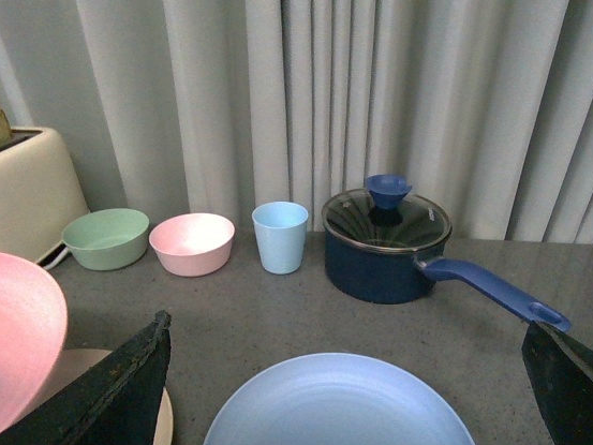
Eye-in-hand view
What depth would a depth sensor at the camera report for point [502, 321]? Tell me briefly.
Around 50.6cm.

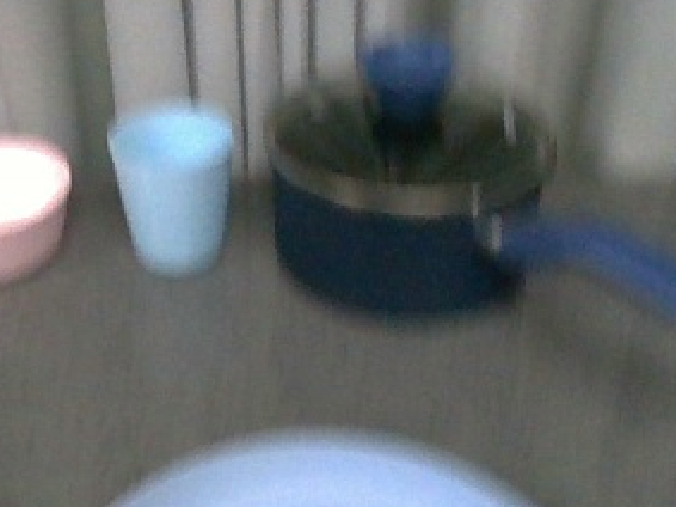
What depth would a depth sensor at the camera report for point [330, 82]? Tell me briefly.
Around 64.1cm.

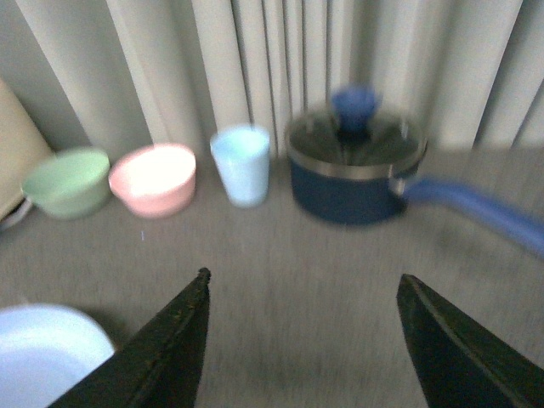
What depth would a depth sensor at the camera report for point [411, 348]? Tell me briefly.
Around 9.0cm.

